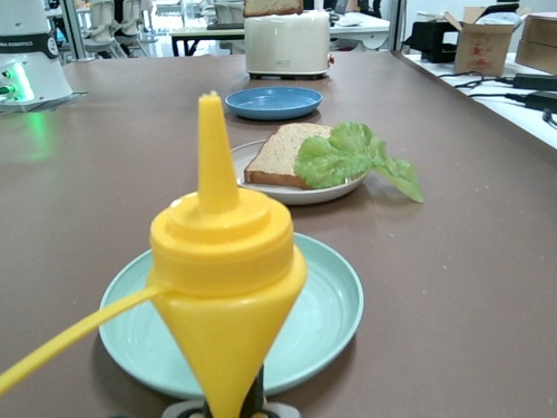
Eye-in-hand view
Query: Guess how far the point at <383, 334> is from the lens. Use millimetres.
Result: approximately 323 mm
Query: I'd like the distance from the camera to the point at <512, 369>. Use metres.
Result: approximately 0.291 m
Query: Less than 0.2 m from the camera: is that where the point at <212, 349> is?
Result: yes
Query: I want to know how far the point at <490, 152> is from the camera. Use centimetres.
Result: approximately 67.3 cm
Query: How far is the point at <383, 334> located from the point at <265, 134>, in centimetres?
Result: approximately 51.5 cm
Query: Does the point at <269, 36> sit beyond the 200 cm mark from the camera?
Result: no
